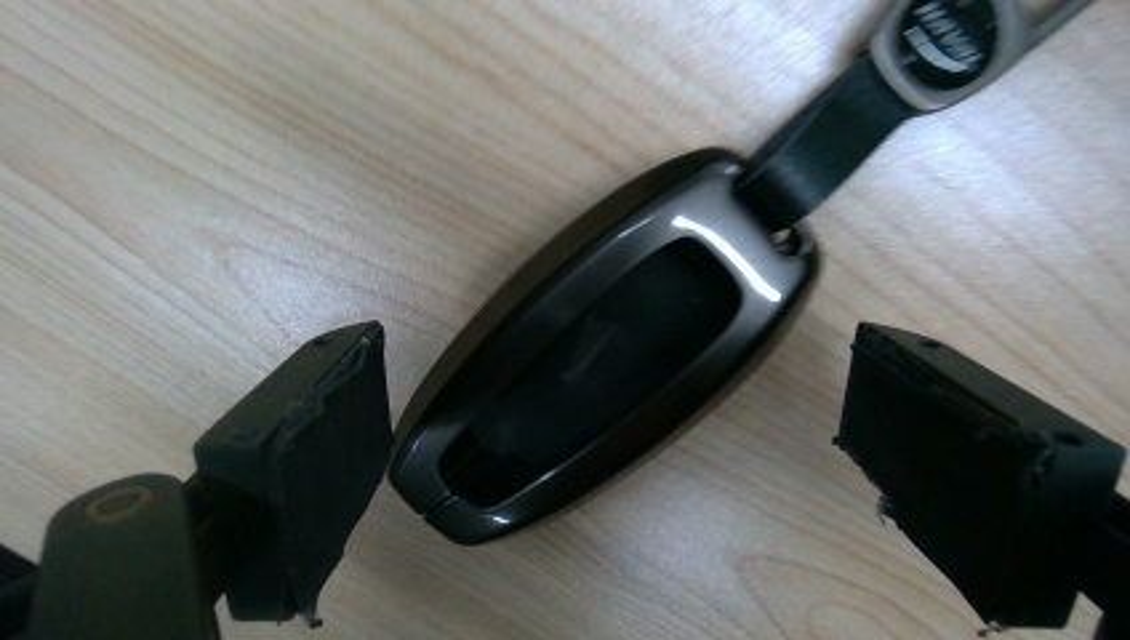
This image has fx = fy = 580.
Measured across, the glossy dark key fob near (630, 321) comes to 1.5 inches.
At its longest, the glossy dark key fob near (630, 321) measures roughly 3.1 inches.
